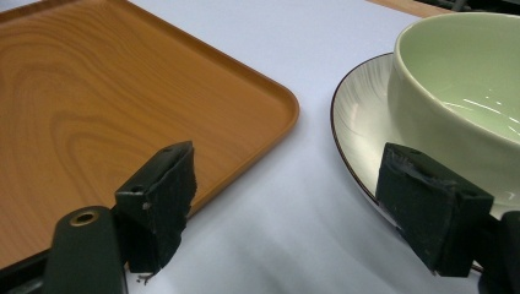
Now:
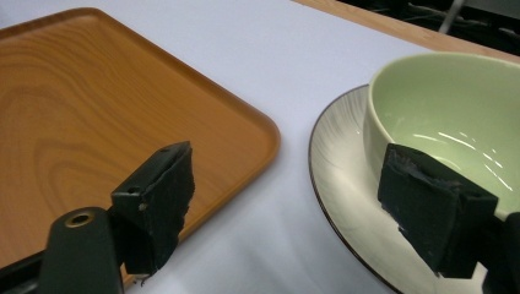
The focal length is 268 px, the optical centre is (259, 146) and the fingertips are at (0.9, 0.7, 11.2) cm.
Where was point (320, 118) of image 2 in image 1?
[341, 85]
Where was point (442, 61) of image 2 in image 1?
[468, 22]
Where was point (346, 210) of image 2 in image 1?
[371, 175]
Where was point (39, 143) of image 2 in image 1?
[55, 116]
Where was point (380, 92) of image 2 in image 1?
[407, 54]
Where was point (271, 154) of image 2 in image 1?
[290, 124]
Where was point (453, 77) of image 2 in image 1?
[479, 38]
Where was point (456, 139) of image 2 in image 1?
[481, 104]
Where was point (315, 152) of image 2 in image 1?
[337, 120]
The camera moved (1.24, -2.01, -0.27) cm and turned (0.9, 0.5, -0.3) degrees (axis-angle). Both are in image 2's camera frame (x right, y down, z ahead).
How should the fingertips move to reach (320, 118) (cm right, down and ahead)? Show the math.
In image 1: (341, 85)
Lens distortion: small
With the camera's turn undone = (341, 85) rotated by (-0.9, -0.5, 0.3) degrees = (338, 90)
Shift in y = 90 - 118 = -28 px
Pixels from centre = 90 - 146 = -56 px
Depth = (focal length * move down - pixels from centre * move ahead) / shift = (268 * (-2.01) - (-56) * (-0.27)) / (-28) = (-538.68 - 15.12) / (-28) = -553.8 / (-28) = 19.8 cm
Right of the camera = (x - centre x) * depth / focal length = (320 - 259) * 19.8 / 268 = 4.5 cm
Down from the camera = (y - centre y) * depth / focal length = (118 - 146) * 19.8 / 268 = -2.1 cm
From the fingertips = (right, down, depth) - fingertips = (4.5, -2.1, 19.8) - (0.9, 0.7, 11.2) = (3.6, -2.8, 8.6) cm
Would closing now pinch that exact spot? no
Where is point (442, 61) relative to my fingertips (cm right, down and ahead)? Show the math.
In image 1: (468, 22)
Lens distortion: small
With the camera's turn undone = (468, 22) rotated by (-0.9, -0.5, 0.3) degrees = (463, 29)
Shift in y = 29 - 61 = -32 px
Pixels from centre = 29 - 146 = -117 px
Depth = (focal length * move down - pixels from centre * move ahead) / shift = (268 * (-2.01) - (-117) * (-0.27)) / (-32) = (-538.68 - 31.59) / (-32) = -570.27 / (-32) = 17.8 cm
Right of the camera ~ 12.3 cm
Down from the camera ~ -5.7 cm
From the fingertips = (right, down, depth) - fingertips = (12.3, -5.7, 17.8) - (0.9, 0.7, 11.2) = (11.4, -6.4, 6.6) cm
Would closing now pinch that exact spot? no
